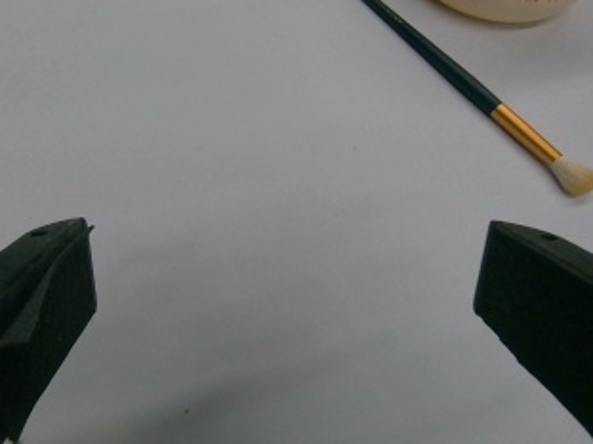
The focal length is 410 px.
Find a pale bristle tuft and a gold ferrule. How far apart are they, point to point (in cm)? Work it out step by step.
Pale bristle tuft: at (576, 176), depth ~ 17.7 cm
Gold ferrule: at (506, 119), depth ~ 19.4 cm
Offset in the image plane ~ 3.5 cm
Depth offset = 19.4 - 17.7 = 1.7 cm
Distance = sqrt(offset in the image plane**2 + depth offset**2) = sqrt(3.5**2 + 1.7**2) = 3.9 cm
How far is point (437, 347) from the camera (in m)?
0.14
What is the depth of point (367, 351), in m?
0.14
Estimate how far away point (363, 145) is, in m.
0.18
